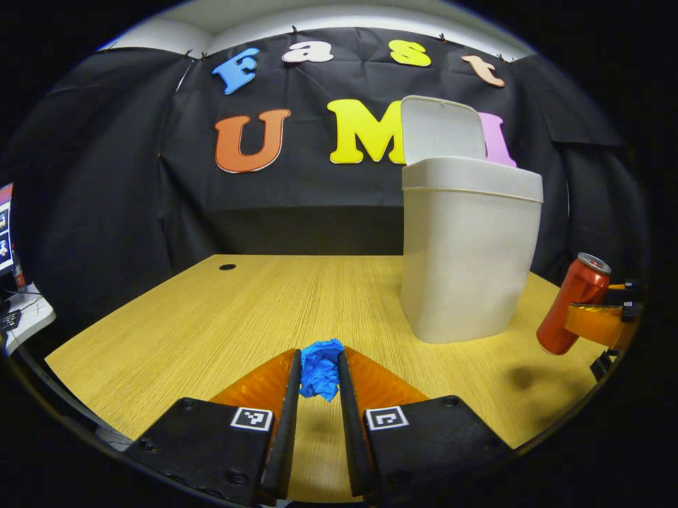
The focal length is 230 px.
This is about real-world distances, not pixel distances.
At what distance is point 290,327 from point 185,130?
88.5 cm

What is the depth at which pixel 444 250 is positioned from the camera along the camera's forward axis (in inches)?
9.36

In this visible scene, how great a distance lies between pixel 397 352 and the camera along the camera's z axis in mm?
267

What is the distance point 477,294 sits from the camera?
0.811 feet

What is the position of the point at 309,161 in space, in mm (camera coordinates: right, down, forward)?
(-88, -333, 652)

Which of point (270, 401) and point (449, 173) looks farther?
point (449, 173)

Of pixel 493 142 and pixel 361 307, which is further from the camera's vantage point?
pixel 493 142

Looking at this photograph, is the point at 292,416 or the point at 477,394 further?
the point at 477,394

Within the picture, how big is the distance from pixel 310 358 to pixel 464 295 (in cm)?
21.5

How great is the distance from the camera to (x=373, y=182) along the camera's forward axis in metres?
0.66

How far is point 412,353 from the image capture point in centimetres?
26.2

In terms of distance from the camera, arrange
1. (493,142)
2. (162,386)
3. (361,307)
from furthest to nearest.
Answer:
(493,142) → (361,307) → (162,386)

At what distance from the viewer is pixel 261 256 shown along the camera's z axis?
2.238 feet

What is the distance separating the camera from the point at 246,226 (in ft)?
2.28

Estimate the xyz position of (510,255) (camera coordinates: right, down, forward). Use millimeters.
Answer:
(219, 0, 225)

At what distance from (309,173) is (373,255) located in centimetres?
35.0

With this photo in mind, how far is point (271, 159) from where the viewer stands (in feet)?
2.13

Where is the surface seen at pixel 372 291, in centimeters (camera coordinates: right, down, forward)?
(6.8, 8.6, 44.7)

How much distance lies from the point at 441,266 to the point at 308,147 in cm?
60.7

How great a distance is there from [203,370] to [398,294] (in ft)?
1.21

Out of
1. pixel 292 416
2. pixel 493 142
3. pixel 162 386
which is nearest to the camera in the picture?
pixel 292 416

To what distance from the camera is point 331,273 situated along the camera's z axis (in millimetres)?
541

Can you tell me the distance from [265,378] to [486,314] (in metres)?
0.30
